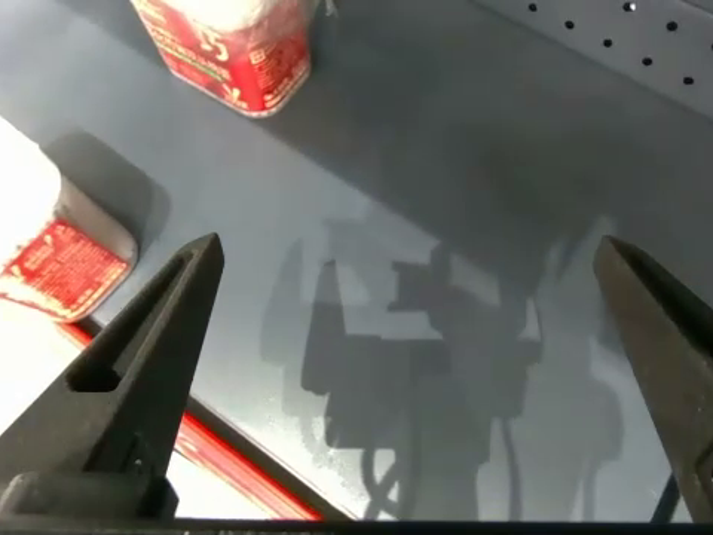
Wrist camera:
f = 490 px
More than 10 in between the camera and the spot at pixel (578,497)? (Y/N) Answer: N
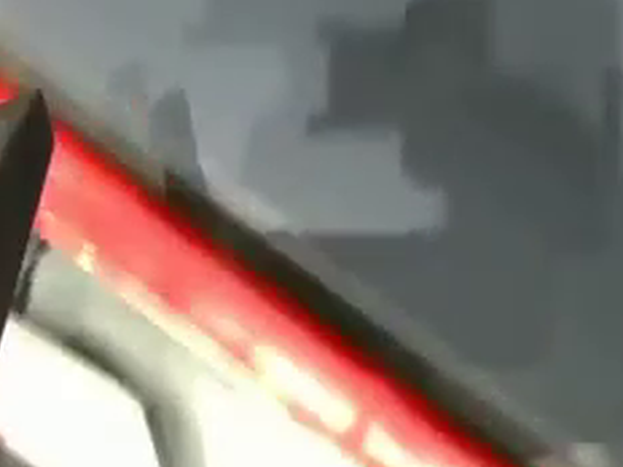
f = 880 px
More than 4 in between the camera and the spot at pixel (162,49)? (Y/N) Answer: Y
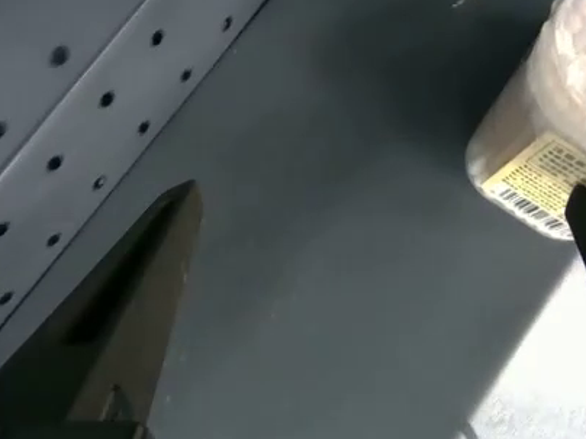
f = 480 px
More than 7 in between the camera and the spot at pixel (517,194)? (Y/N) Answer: N
